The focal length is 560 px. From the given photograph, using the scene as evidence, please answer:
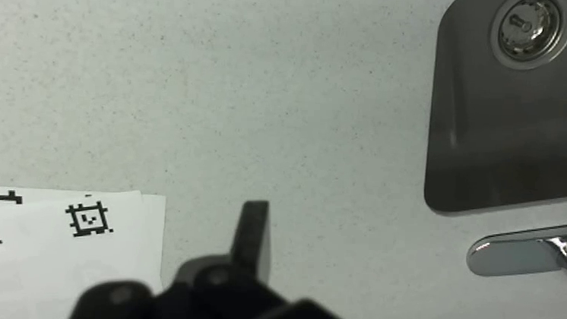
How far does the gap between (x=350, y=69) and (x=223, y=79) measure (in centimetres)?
12.0

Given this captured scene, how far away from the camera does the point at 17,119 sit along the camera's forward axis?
0.52 m

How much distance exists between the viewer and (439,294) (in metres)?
0.71

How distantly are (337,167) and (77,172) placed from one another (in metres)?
0.26

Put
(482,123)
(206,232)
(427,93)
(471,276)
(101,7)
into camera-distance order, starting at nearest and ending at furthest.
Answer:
(101,7) → (427,93) → (206,232) → (471,276) → (482,123)

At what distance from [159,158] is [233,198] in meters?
0.09

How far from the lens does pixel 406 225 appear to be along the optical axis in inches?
25.22

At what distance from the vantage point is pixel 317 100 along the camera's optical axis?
0.54 metres

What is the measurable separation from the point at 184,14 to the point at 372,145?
0.23 m

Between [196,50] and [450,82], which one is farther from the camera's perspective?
[450,82]

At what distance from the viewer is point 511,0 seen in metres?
0.68

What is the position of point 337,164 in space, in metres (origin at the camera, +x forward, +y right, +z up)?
(0.586, 0.058, -0.005)

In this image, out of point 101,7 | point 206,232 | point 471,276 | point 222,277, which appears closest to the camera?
point 222,277

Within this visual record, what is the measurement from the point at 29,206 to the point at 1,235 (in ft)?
0.16

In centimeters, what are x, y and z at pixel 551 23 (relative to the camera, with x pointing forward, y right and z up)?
(71.0, 35.0, 17.9)

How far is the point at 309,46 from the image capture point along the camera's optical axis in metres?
0.52

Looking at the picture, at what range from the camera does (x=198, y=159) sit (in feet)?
1.85

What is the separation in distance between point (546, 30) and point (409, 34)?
305 millimetres

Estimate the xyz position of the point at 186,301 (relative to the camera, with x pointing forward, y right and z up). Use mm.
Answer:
(115, -20, -29)

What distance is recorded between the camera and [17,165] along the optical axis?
1.787 ft

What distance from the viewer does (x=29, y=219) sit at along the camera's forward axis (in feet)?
1.90

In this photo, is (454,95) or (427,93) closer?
(427,93)

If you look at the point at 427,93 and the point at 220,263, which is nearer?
the point at 220,263
